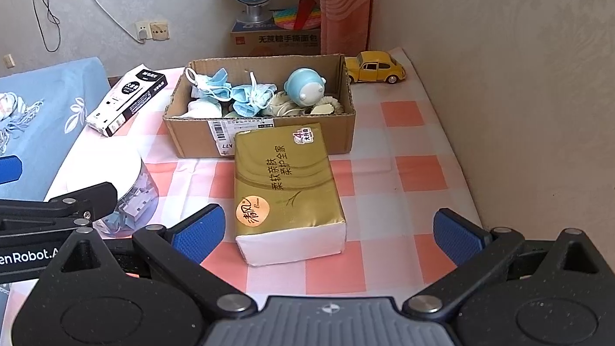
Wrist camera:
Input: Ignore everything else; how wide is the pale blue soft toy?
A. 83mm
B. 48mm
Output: B
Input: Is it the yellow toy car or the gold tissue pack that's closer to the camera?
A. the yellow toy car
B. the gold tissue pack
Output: B
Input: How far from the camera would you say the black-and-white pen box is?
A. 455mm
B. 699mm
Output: A
